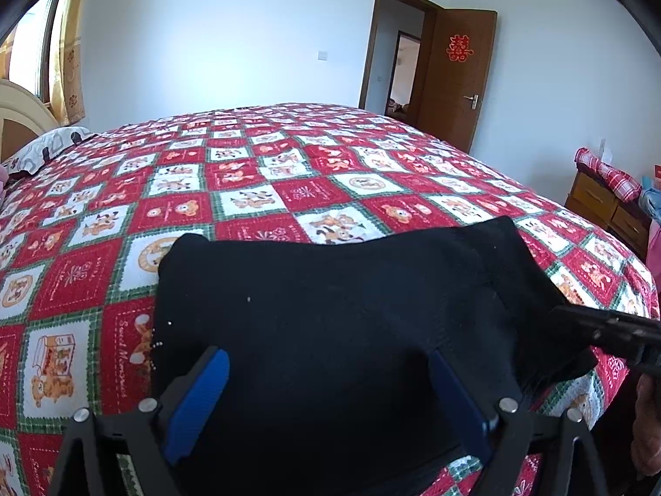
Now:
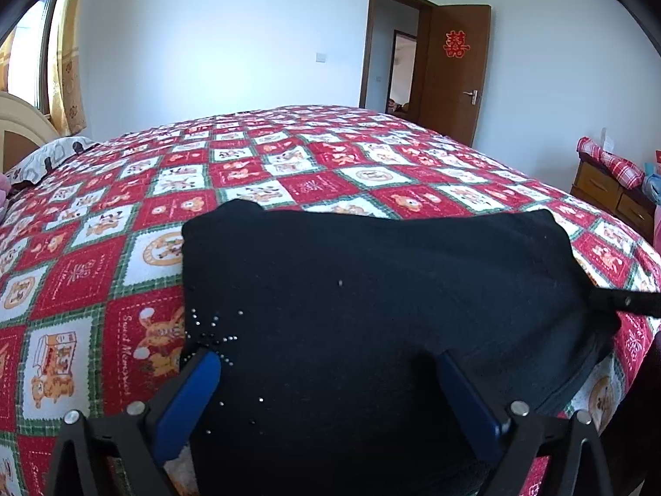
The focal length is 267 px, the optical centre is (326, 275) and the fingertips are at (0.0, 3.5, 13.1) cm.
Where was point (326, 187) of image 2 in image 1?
[319, 194]
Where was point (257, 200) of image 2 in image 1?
[250, 206]
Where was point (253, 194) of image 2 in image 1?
[246, 199]
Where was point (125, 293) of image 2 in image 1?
[121, 299]
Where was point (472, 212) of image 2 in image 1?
[462, 224]
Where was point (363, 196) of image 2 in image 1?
[354, 205]
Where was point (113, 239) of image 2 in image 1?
[109, 241]
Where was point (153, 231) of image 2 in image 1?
[148, 236]
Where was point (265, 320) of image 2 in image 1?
[251, 334]
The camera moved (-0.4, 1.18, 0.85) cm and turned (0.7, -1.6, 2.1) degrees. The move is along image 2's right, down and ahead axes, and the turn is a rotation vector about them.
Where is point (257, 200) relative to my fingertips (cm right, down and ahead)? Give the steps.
In image 1: (250, 206)
Lens distortion: small
With the camera's turn undone = (250, 206) rotated by (-0.7, 1.6, -2.1) degrees = (256, 213)
Disparity in y = 213 - 200 = 13 px
Pixels from centre = 213 - 275 = -62 px
Depth = (focal length × move down - pixels from centre × move ahead) / disparity = (267 × 1.18 - (-62) × 0.85) / 13 = (315.06 - (-52.7)) / 13 = 367.76 / 13 = 28.3 cm
Right of the camera ≈ -7.7 cm
Down from the camera ≈ -8.4 cm
From the fingertips = (right, down, depth) - fingertips = (-7.7, -8.4, 28.3) - (0.0, 3.5, 13.1) = (-7.7, -11.9, 15.2) cm
Would the fingertips close on that exact spot? no
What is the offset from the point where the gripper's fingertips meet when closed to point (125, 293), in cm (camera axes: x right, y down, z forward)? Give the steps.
In image 1: (121, 299)
Lens distortion: too large to triangulate
Depth ≈ 15.0 cm
Right of the camera ≈ -14.3 cm
Down from the camera ≈ 1.3 cm
From the fingertips = (right, down, depth) - fingertips = (-14.3, 1.3, 15.0) - (0.0, 3.5, 13.1) = (-14.3, -2.2, 1.9) cm
Would the fingertips close on that exact spot? no
